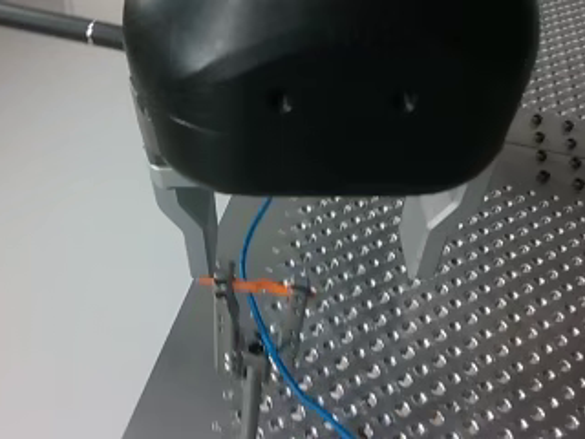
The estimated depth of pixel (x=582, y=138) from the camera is 55.3 centimeters.
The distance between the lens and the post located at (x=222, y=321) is 19.7 centimeters.
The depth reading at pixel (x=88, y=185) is 47.2 centimeters.
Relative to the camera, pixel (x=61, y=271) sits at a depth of 40.2 centimeters.
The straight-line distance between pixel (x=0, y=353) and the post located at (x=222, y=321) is 22.9 centimeters.
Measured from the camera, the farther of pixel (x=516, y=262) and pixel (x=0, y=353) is pixel (x=516, y=262).
